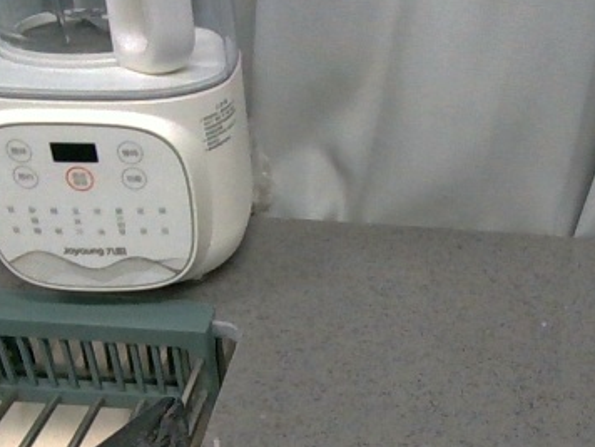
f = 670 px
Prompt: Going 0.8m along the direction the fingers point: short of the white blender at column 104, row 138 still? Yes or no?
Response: No

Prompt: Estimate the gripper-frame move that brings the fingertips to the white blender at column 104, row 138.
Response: 20.6cm left, 6.3cm down, 36.2cm forward

